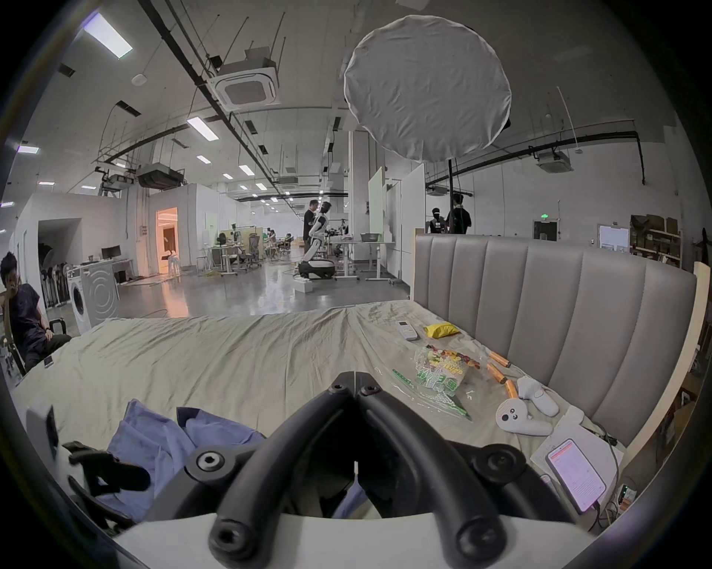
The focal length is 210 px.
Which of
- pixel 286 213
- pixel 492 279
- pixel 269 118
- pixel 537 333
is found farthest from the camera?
pixel 286 213

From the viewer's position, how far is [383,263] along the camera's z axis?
464.5cm

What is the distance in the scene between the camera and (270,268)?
5509 millimetres

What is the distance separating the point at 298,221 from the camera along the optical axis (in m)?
7.179

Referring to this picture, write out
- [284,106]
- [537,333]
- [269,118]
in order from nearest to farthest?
[537,333], [284,106], [269,118]

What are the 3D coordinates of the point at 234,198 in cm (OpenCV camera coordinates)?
(-450.7, -319.4, 656.3)

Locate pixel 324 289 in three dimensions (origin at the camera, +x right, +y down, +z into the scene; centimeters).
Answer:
(-52.1, 8.3, 338.8)

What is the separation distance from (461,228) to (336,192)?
4987mm

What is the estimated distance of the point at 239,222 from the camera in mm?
6671

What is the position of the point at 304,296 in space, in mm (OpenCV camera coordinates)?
(-767, 168, 3032)

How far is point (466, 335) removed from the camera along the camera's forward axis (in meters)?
0.658

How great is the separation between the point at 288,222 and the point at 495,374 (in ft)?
24.984

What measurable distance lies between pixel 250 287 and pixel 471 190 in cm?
885.9

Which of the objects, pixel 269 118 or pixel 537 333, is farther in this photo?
pixel 269 118

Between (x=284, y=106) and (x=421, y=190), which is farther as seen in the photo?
(x=284, y=106)

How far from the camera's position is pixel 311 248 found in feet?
13.174

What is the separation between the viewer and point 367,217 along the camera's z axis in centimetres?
571.1

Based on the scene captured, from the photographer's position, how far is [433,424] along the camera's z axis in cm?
33.4

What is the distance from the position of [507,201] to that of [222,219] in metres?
10.512

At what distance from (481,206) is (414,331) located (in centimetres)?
906.2

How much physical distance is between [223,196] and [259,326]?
7.794 meters

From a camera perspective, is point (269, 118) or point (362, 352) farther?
point (269, 118)

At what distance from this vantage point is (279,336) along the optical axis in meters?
0.722
